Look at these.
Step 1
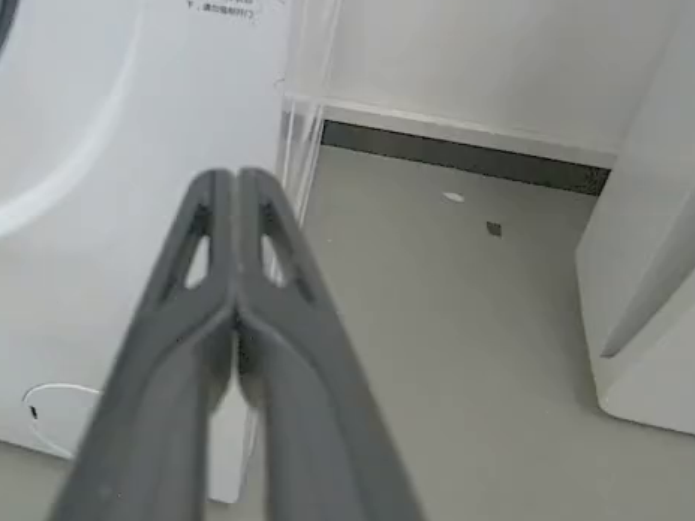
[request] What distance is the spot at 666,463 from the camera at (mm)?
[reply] 728
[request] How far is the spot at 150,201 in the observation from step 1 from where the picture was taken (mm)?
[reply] 379
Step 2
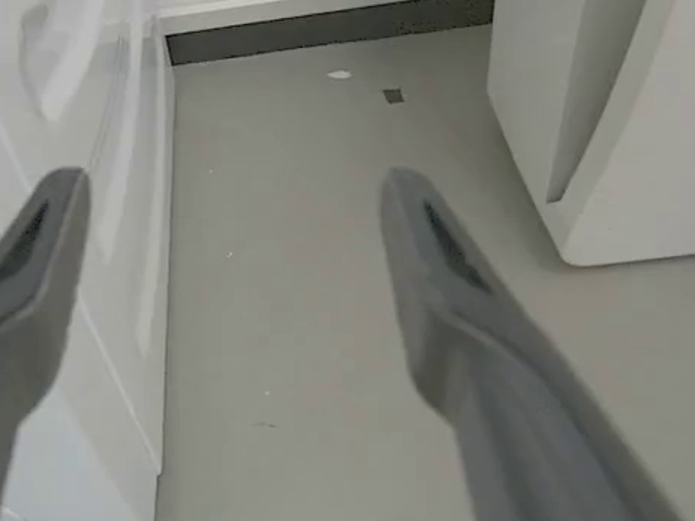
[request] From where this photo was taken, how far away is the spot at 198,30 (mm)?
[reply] 749
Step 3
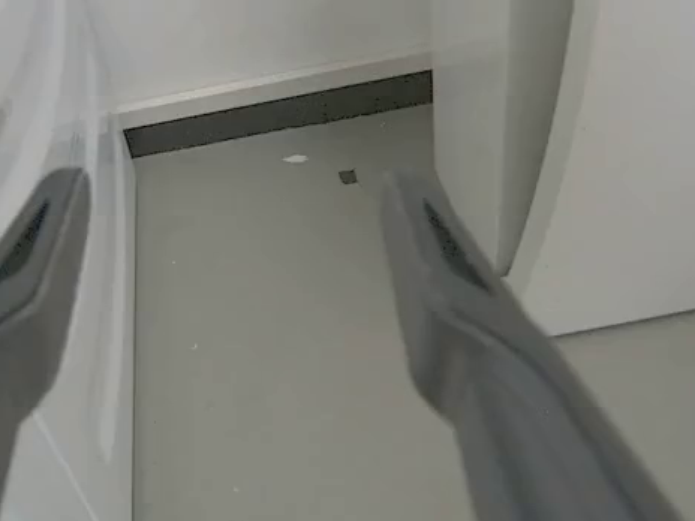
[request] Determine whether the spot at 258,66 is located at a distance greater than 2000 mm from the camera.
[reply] no
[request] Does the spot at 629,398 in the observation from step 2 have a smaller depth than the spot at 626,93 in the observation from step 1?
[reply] yes
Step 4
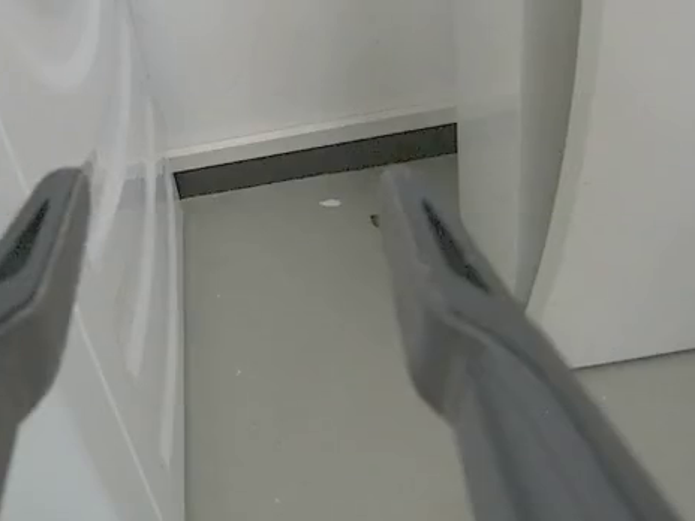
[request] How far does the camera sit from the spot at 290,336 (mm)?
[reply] 727
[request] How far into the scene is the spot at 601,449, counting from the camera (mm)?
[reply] 79
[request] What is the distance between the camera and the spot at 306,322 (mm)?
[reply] 737
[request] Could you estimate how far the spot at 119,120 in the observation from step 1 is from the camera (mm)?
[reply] 344
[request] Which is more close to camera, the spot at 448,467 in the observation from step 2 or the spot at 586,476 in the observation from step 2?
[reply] spot at 586,476 in the observation from step 2
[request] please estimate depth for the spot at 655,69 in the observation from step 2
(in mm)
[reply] 421
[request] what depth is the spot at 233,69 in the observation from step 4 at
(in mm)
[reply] 791
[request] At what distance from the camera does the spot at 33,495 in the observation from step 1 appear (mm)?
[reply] 597
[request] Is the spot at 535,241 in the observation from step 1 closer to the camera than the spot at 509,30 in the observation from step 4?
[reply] no
